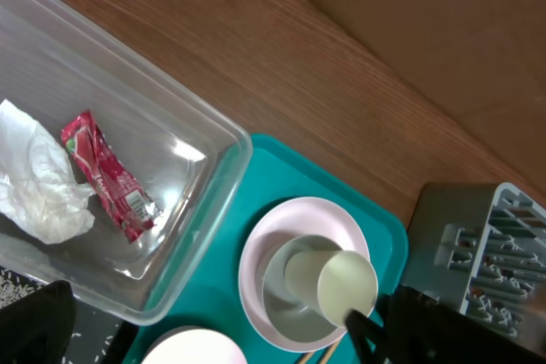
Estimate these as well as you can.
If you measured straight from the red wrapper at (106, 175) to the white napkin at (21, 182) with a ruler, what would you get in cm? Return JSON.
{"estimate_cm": 7.3}

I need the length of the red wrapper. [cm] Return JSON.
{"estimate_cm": 12.8}

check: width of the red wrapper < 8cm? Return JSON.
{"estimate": true}

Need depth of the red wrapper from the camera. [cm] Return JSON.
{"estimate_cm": 33.0}

